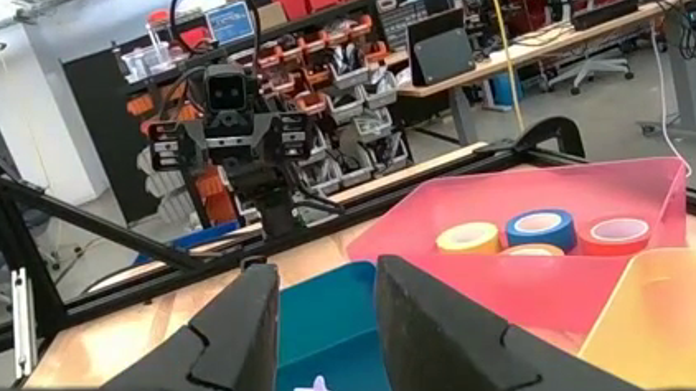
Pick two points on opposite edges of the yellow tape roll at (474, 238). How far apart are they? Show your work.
True size ≈ 6.2 cm
Edge pixels: (437, 238), (498, 238)
Apparent size = 498 - 437 = 61 px
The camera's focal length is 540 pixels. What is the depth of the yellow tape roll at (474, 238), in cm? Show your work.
Distance = focal length × true size / apparent size = 540 × 6.2 / 61 = 54.9 cm
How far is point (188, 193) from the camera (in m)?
2.985
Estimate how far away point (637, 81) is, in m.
3.912
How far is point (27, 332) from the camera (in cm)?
70.9
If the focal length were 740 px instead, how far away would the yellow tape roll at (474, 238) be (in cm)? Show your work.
Distance = focal length × true size / apparent size = 740 × 6.2 / 61 = 75.2 cm
